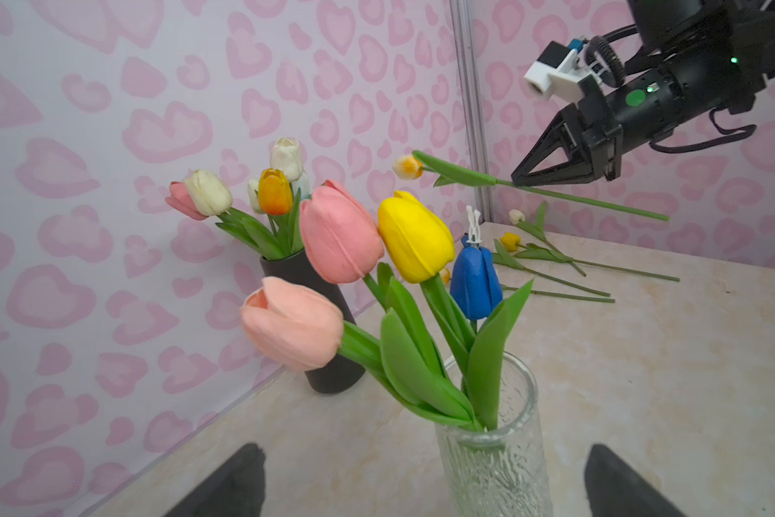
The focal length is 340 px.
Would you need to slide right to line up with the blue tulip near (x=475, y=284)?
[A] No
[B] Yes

[B]

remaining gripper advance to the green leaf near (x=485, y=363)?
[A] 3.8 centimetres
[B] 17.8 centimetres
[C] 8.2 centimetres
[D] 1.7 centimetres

[C]

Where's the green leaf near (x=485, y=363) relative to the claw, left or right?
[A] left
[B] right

[B]

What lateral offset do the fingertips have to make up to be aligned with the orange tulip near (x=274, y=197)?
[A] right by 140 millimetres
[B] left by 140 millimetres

[B]

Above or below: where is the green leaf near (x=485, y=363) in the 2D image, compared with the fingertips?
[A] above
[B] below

[A]

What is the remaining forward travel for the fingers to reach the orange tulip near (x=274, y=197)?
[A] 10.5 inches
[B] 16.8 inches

[A]

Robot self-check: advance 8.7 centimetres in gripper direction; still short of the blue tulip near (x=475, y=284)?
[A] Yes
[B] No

[A]

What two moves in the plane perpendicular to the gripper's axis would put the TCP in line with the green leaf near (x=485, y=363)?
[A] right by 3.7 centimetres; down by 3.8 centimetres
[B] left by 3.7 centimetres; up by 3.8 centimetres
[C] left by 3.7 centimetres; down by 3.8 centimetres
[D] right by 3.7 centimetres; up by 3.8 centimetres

[A]

